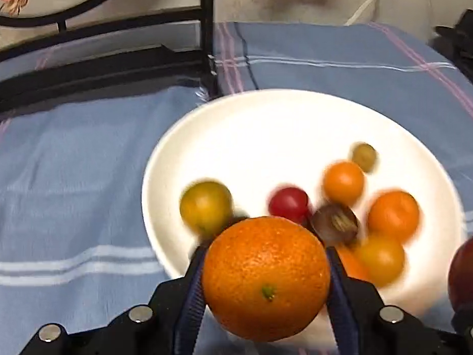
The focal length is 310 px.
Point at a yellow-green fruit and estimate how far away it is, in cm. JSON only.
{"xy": [206, 204], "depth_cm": 20.2}
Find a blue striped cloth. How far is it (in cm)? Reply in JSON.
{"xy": [17, 244], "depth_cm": 19.8}
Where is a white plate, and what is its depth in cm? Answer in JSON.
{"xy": [254, 143], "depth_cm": 29.6}
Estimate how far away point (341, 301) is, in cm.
8.7
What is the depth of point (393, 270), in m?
0.183
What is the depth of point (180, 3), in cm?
87.2
